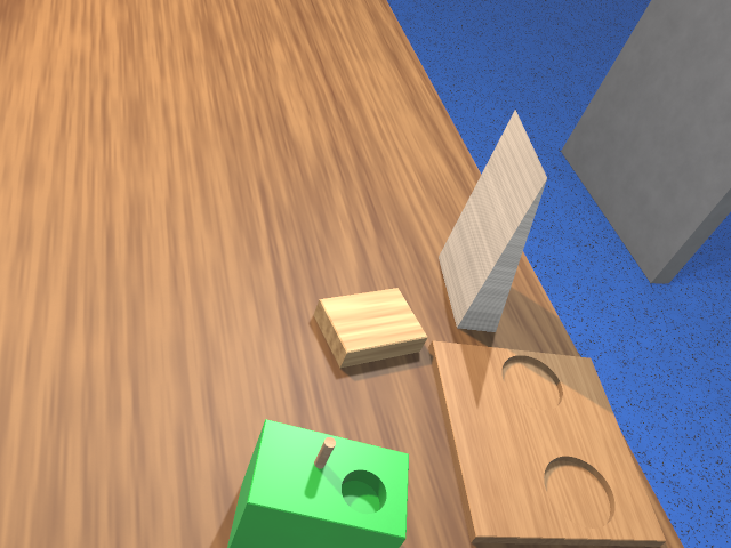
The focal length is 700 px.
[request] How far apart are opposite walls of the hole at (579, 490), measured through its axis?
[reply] about 1.9 inches
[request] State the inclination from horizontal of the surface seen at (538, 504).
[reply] about 0 deg
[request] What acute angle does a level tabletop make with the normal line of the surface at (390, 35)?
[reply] about 90 deg
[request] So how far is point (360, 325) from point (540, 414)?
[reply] about 5.5 inches
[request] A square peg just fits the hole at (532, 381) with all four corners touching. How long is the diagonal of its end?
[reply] about 1.9 inches
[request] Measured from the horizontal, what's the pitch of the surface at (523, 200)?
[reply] about 90 deg
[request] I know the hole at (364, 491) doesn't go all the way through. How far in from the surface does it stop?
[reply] about 0.4 inches
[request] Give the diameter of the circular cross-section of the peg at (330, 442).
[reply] about 0.2 inches
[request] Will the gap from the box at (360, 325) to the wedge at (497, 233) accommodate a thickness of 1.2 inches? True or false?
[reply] true
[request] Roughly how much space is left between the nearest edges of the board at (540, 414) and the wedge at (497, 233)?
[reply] about 0.9 inches
